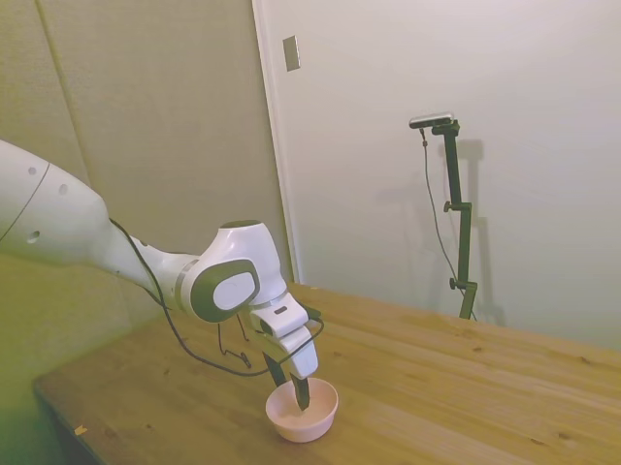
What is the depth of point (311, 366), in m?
0.599
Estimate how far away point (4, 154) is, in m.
0.375
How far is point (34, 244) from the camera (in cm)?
39.3
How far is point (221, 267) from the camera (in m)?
0.543
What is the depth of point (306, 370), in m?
0.593
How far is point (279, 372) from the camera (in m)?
0.734
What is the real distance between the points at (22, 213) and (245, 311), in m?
0.339
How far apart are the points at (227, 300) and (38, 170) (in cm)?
27.4
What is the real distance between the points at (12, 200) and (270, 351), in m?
0.446
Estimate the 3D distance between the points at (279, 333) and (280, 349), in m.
0.061
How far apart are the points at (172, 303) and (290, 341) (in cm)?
19.1
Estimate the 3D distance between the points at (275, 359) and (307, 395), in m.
0.098
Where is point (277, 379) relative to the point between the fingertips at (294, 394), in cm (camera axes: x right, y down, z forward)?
-3.5, -2.0, 2.3
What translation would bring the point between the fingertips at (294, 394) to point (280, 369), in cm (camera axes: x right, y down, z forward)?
-2.7, -3.8, 2.6
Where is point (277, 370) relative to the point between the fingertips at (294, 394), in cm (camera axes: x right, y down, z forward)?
-3.3, -3.7, 2.2
